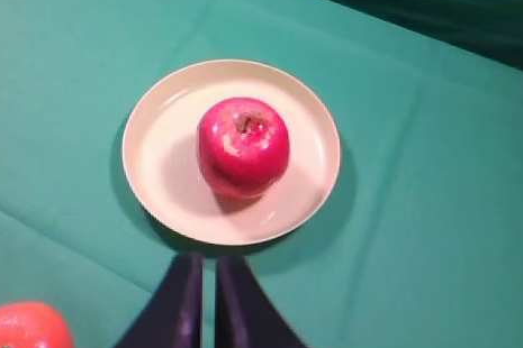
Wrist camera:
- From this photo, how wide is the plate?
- 18.4 centimetres wide.
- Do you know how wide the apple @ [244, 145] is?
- Maybe 7.1 centimetres.
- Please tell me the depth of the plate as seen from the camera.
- The depth is 47.6 centimetres.
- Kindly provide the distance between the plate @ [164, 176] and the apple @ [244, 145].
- Roughly 9.5 centimetres in a straight line.
